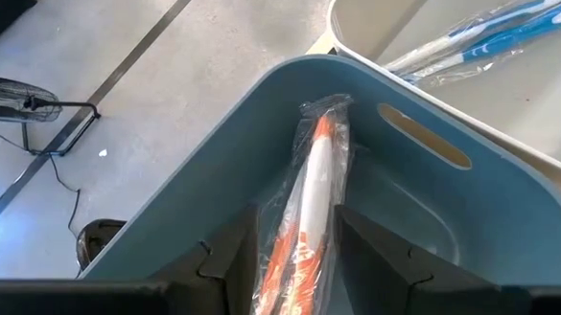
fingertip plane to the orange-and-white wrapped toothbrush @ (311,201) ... 4.9 centimeters
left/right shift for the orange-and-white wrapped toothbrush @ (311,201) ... 1.1 centimeters to the right
